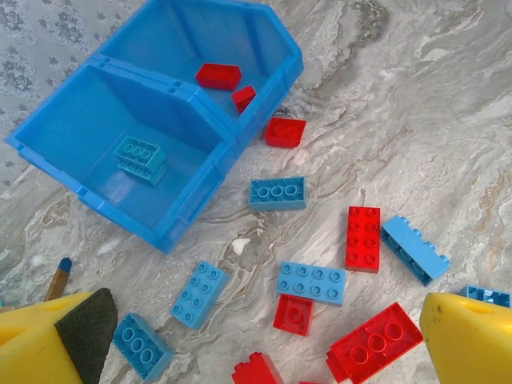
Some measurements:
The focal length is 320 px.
<question>Would a gripper nudging the blue lego brick located at (x=427, y=266) straight to the image's closest side edge push it left or right?</question>
<answer>Right</answer>
<question>If a level laser beam moves upward across the image from its bottom, which of the blue lego brick located at (x=427, y=266) or the mid-blue brick located at (x=270, y=194) does it cross first?</question>
<answer>The blue lego brick</answer>
<question>Does hugging the right side of the frame give less or more clearance from the bright blue bin located at (x=136, y=90) than hugging the left side?</question>
<answer>More</answer>
<question>If you traced a finger across the picture starting from its left side, would it hit the blue lego brick located at (x=427, y=266) after the mid-blue brick located at (x=270, y=194)?</question>
<answer>Yes</answer>
<question>Compared with the spot now at the image centre, does the bright blue bin located at (x=136, y=90) slip out of the picture earlier or later when the camera turns left?</question>
<answer>Later</answer>
